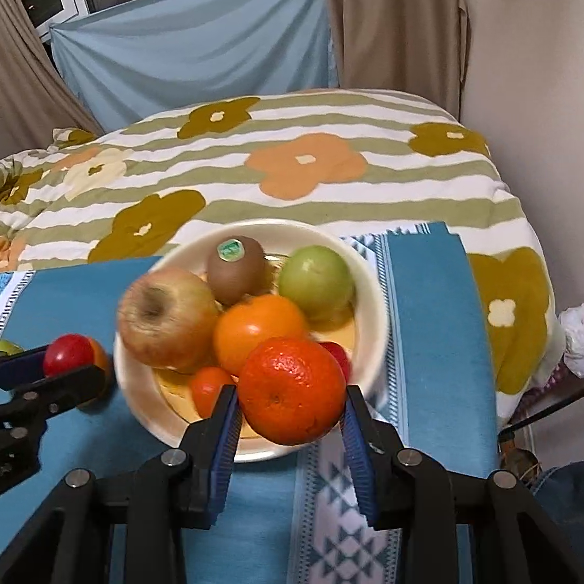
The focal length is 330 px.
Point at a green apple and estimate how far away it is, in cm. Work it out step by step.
Pixel: (315, 278)
Opposite edges: (289, 256), (345, 306)
Size in pixels = √((345 - 289)² + (306 - 256)²) = 75 px
True size ≈ 5.2 cm
Distance = focal length × true size / size in pixels = 330 × 5.2 / 75 = 22.9 cm
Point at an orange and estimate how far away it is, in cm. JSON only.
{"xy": [292, 388], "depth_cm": 10.3}
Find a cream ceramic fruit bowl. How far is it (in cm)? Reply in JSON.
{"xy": [280, 237], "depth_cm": 27.8}
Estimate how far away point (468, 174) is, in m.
0.58
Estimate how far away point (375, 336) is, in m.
0.21
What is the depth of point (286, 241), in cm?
27.8
